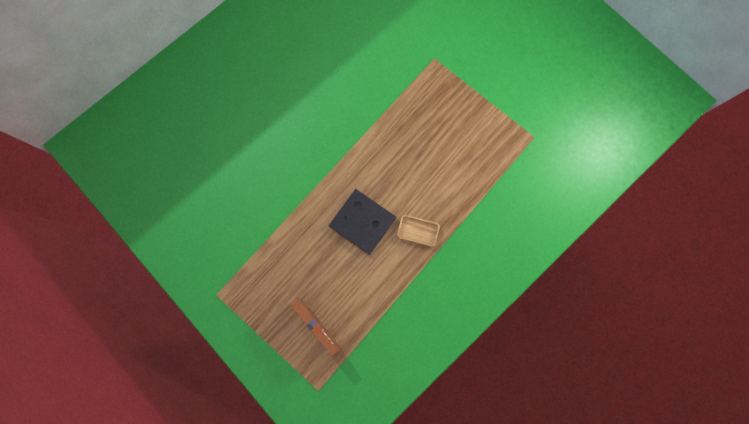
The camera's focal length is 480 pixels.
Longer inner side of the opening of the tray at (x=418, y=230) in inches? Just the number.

2.6

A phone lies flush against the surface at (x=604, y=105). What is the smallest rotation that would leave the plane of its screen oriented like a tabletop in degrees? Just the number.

0

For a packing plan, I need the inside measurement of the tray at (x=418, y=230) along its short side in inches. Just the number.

1.5

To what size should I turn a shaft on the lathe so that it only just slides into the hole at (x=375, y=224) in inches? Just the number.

0.5

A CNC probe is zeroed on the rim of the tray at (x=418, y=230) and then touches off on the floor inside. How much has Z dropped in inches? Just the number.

0.3

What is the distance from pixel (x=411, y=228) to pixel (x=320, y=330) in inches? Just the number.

9.4

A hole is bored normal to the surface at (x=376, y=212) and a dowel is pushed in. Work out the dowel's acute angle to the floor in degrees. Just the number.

90

